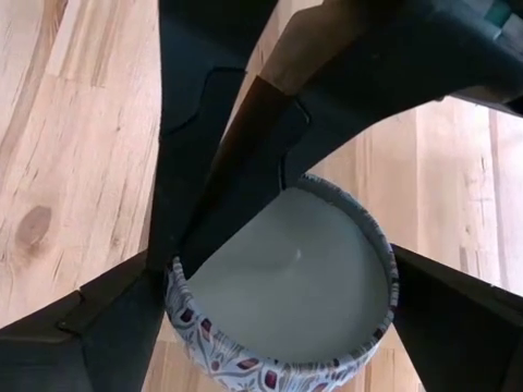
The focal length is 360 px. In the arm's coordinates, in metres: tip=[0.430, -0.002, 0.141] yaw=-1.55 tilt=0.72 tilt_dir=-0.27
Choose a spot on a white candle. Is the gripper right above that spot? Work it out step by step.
White candle: at (289, 286)
Spot straight below the gripper: (281, 257)
Gap right in the image ≈ -0.003 m
Gap up in the image ≈ -0.010 m
Image right, in the arm's axes = (cos(yaw), sin(yaw)) = (cos(-1.55), sin(-1.55)) = (0.021, -1.000)
Image up, in the arm's axes = (-sin(yaw), cos(yaw)) = (1.000, 0.021)
Move = gap right × image right + gap up × image up = -0.003 × (0.021, -1.000) + (-0.010) × (1.000, 0.021) = (-0.010, 0.003) m
Target = tip + move = (0.430, -0.002) + (-0.010, 0.003) = (0.420, 0.001) m
Distance to move = √((-0.010)² + 0.003²) = 0.010 m
Lined up (within 0.02 m)? 0.010 < 0.02, so yes
